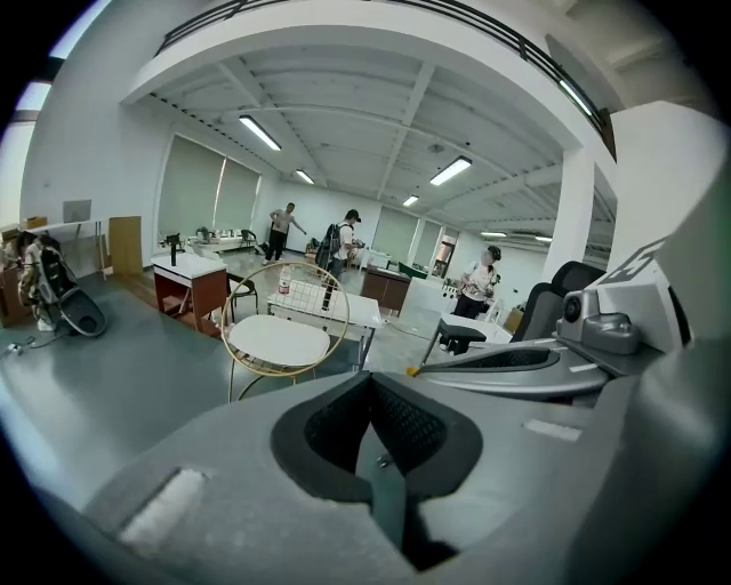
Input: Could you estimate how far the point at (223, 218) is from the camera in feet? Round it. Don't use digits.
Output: Twelve feet
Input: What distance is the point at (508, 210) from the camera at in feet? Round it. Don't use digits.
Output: Ten feet
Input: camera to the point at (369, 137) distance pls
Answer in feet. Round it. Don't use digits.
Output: Seven feet
